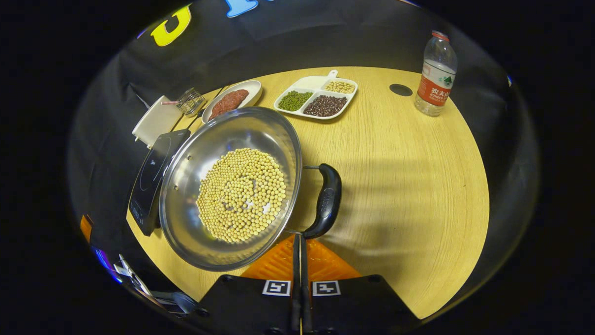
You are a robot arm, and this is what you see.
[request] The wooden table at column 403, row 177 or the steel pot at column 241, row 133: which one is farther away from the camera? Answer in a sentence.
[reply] Of the wooden table at column 403, row 177 and the steel pot at column 241, row 133, the one with the larger depth is the steel pot.
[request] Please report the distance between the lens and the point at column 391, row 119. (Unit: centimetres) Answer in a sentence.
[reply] The point at column 391, row 119 has a depth from the camera of 22.9 centimetres.
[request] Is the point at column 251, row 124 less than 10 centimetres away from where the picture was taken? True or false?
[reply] false
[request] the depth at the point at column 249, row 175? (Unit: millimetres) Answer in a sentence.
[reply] Seen from the camera, the point at column 249, row 175 lies at a depth of 236 millimetres.
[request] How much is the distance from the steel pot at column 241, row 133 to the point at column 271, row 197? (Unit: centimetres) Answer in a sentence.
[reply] The distance of the steel pot at column 241, row 133 from the point at column 271, row 197 is about 13.9 centimetres.
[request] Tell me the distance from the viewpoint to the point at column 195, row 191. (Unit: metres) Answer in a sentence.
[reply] Looking through the camera, the point at column 195, row 191 is about 0.251 metres away.
